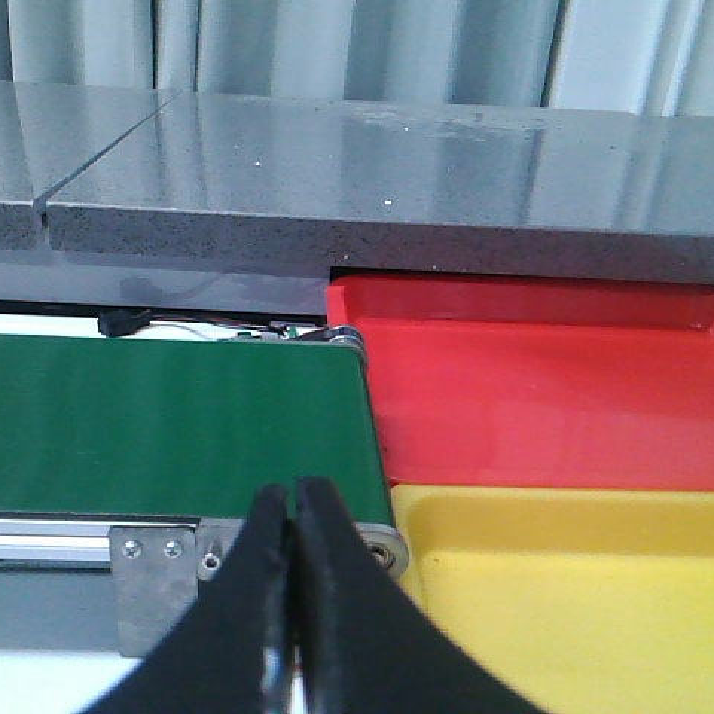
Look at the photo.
The distance separating the red tray at [510, 383] from the fingertips is 0.421 meters.
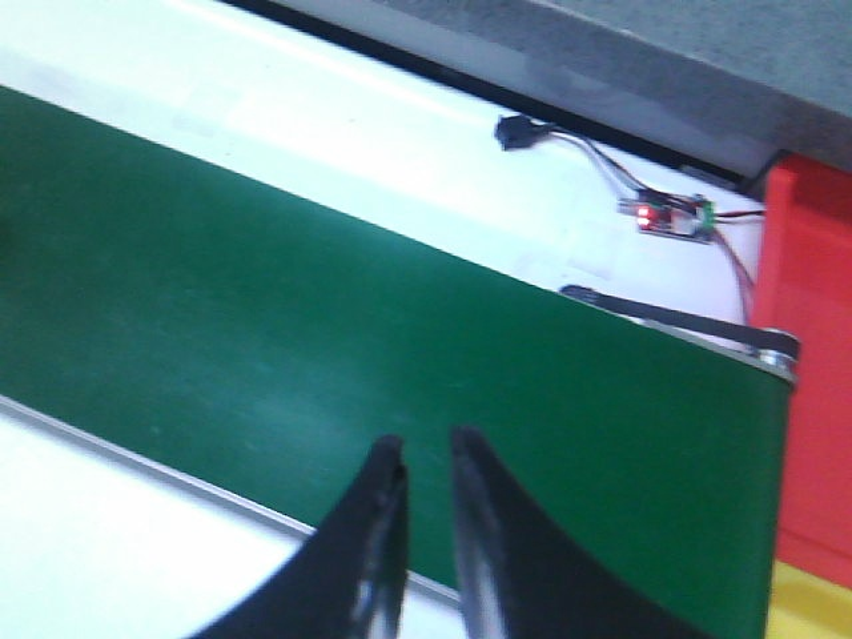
The distance separating the red tray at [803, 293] from the fingertips is 0.385 meters.
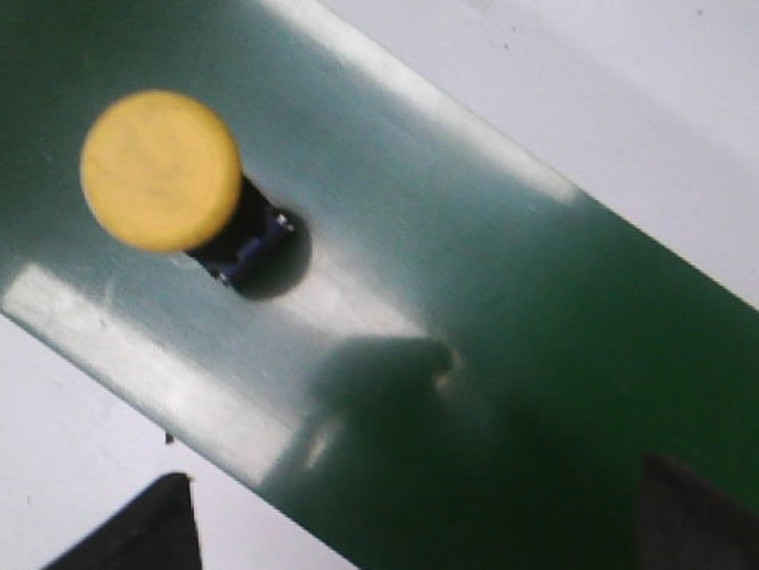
The distance separating the yellow button from the fingertips is 0.113 meters.
